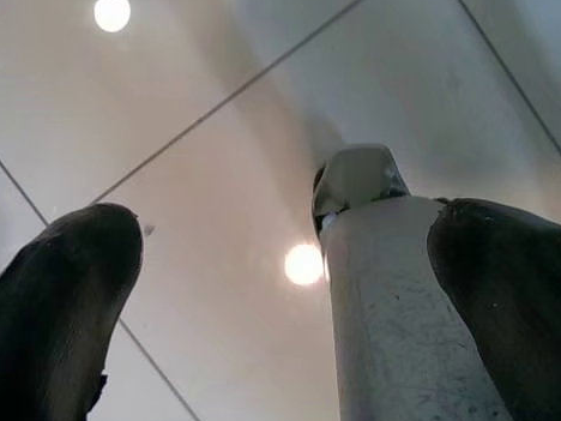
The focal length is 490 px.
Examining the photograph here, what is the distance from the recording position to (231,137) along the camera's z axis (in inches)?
23.31

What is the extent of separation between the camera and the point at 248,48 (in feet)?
1.87

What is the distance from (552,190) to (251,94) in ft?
1.28

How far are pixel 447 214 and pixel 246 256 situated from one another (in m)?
0.53

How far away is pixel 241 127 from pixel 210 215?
116 mm

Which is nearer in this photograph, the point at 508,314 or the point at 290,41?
the point at 508,314

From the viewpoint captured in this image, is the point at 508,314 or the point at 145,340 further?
the point at 145,340

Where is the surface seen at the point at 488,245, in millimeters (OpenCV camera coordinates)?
(36, 6, 86)

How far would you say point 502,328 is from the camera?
0.271 ft

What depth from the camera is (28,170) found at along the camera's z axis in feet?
1.94

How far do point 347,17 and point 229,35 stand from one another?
13.9 cm

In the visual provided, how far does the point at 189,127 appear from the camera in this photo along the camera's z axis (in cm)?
59.0

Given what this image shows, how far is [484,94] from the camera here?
594mm

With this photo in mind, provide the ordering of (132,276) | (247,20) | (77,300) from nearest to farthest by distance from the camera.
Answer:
(77,300)
(132,276)
(247,20)

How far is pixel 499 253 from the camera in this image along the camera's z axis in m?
0.08

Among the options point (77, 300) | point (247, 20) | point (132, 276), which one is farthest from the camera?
point (247, 20)

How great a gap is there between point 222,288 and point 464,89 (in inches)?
15.19

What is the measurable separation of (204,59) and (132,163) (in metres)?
0.15

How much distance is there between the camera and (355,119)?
59.4cm

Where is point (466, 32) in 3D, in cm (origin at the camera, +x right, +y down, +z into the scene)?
(21.8, -20.8, 58.0)

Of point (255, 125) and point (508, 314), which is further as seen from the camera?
point (255, 125)

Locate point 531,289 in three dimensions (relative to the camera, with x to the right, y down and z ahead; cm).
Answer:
(3.7, 1.2, 7.5)

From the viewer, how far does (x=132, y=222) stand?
0.10 metres
